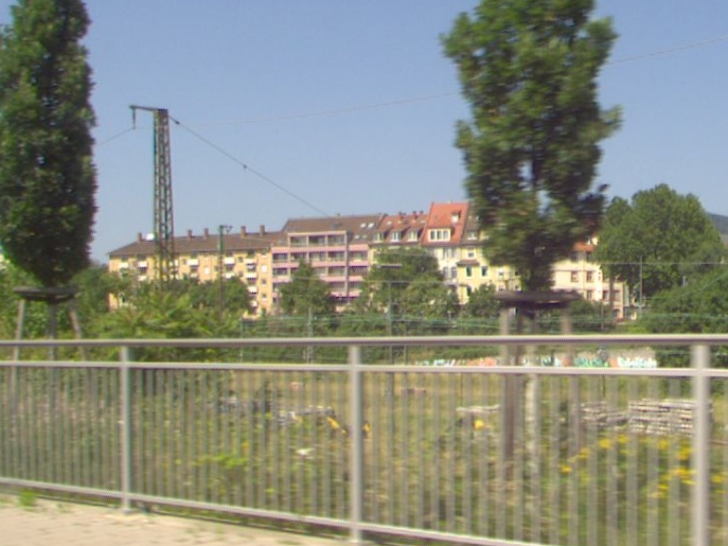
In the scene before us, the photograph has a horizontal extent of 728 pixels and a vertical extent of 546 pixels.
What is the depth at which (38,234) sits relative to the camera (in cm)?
1298

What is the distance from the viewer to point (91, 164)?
13.3m

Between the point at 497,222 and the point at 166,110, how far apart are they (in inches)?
1431

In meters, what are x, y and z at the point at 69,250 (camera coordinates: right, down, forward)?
(-3.53, -0.24, 13.53)

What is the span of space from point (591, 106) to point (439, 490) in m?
3.13

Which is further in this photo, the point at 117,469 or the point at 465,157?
the point at 117,469

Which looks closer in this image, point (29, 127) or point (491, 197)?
point (491, 197)

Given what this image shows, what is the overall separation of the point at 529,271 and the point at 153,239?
115 feet

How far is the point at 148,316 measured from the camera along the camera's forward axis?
20.1m

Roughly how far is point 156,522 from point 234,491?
62 centimetres

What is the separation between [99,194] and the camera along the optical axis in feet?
44.5

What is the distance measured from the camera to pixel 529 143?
26.6 ft

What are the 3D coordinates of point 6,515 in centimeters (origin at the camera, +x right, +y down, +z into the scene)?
(-269, 181, 846)

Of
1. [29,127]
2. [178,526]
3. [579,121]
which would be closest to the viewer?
[178,526]

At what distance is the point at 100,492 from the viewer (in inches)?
343

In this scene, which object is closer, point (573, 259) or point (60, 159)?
point (573, 259)

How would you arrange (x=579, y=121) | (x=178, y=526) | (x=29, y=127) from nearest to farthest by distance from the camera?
(x=178, y=526) → (x=579, y=121) → (x=29, y=127)

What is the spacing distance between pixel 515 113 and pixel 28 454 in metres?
5.64

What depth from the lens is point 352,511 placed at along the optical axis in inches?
276

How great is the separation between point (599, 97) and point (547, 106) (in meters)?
0.42

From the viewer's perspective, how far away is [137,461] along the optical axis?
849 centimetres

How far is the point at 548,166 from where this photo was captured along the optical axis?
8160 mm

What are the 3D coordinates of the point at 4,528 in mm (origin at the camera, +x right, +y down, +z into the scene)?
(-2516, 1764, 7851)
